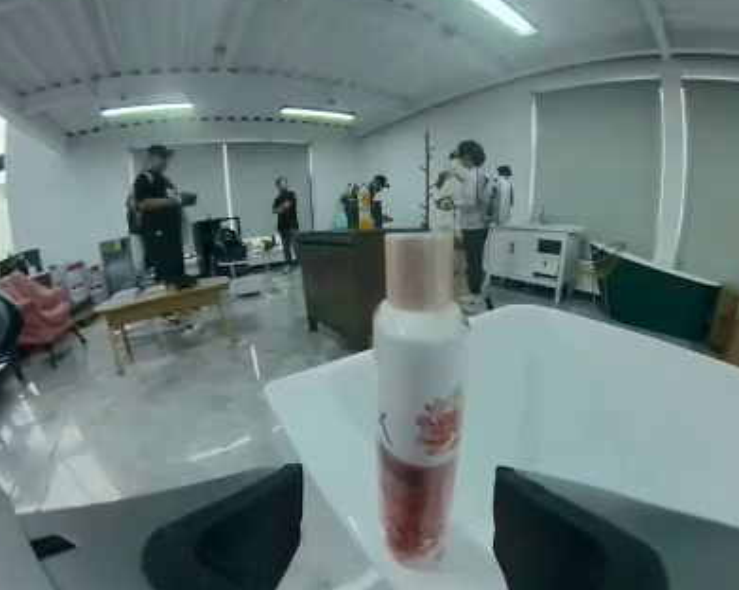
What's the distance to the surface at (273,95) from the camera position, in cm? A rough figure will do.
407cm.
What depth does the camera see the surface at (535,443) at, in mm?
634mm.
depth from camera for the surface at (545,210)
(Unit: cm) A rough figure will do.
333cm.
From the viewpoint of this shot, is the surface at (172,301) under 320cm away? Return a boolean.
True
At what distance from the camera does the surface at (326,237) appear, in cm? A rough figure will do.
168cm.
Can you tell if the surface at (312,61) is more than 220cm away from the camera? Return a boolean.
True
